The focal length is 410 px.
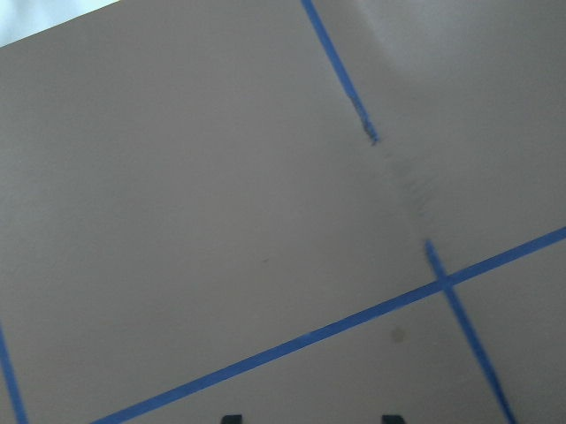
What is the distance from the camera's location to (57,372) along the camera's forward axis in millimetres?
377

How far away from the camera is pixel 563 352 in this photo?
1.167ft

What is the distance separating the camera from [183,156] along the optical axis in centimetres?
40.8

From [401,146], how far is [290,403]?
259mm

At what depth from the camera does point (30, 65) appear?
435 mm

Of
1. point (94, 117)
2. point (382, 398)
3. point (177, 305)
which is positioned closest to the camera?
point (382, 398)

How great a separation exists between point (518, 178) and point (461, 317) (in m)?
0.141

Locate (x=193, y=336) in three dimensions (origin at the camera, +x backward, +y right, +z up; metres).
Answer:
(-0.376, -0.082, -0.112)

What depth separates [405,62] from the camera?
1.355 ft

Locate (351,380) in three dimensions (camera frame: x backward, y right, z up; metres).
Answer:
(-0.362, 0.060, -0.146)

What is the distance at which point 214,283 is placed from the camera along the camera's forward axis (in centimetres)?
38.4

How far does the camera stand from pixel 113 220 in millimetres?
400

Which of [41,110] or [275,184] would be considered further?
[41,110]

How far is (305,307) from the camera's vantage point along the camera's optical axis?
0.375 meters

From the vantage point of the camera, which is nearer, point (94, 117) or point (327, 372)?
point (327, 372)

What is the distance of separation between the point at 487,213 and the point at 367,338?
6.33 inches

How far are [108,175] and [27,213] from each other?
0.088 meters

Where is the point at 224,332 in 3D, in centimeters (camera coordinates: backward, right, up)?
(-37.5, -5.4, -10.8)

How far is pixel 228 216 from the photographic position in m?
0.395

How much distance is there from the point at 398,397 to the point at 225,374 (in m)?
0.153

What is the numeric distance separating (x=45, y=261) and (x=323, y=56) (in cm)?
34.0

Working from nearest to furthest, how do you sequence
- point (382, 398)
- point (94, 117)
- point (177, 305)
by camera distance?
point (382, 398), point (177, 305), point (94, 117)

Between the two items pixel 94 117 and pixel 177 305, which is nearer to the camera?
pixel 177 305
